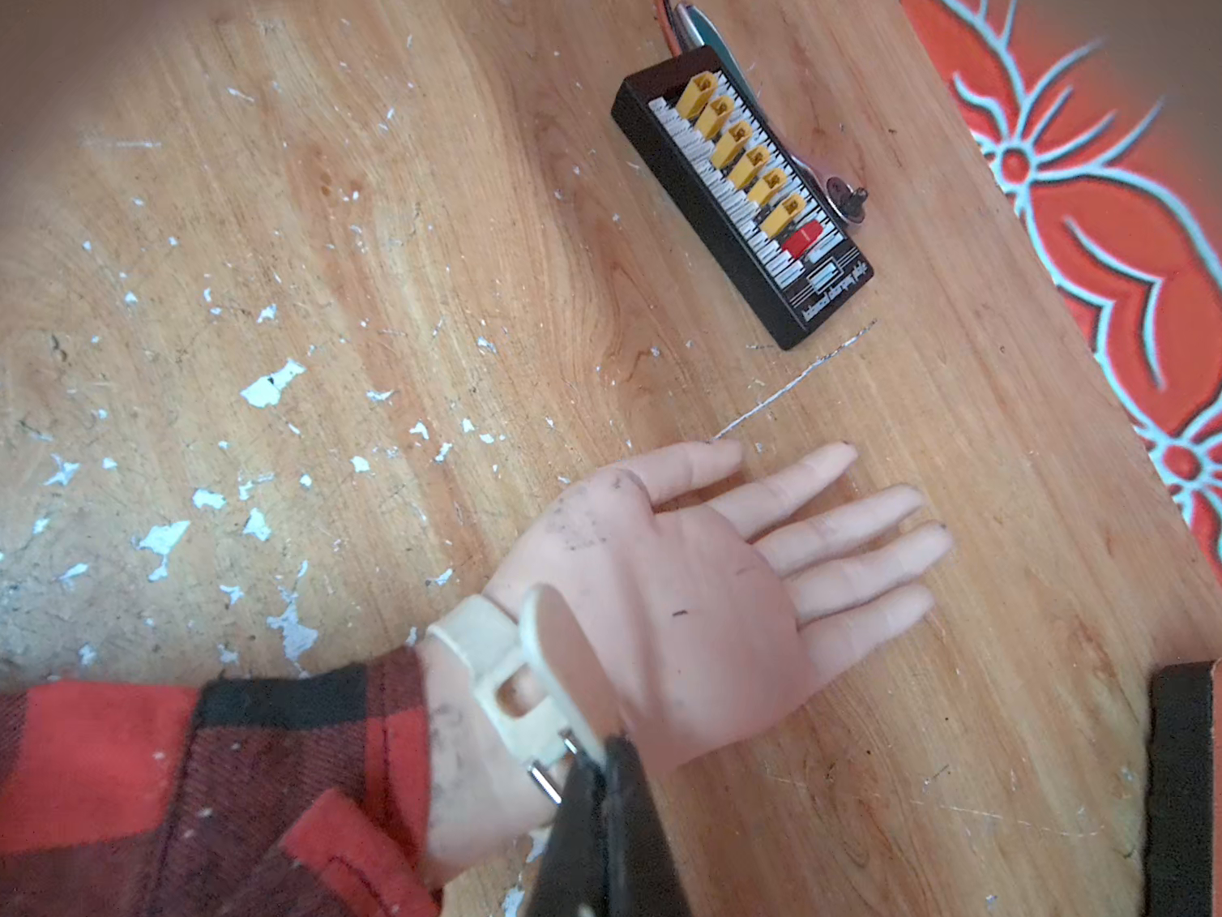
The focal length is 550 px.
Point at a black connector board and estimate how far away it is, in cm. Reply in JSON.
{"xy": [706, 143], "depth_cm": 26.9}
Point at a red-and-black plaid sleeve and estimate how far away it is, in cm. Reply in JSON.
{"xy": [149, 825], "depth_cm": 9.5}
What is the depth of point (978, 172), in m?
0.393
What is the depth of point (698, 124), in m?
0.269
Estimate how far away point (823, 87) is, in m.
0.349
